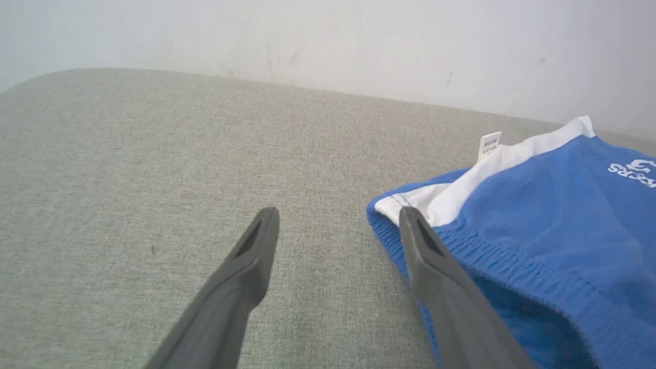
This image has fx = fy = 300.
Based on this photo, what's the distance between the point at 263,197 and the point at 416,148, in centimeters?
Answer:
approximately 13 centimeters
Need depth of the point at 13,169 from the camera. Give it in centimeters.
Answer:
approximately 21 centimeters
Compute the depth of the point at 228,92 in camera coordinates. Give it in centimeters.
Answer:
approximately 31 centimeters
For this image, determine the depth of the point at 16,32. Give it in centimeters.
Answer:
approximately 43 centimeters
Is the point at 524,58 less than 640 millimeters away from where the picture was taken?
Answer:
yes
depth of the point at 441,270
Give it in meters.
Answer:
approximately 0.07 meters
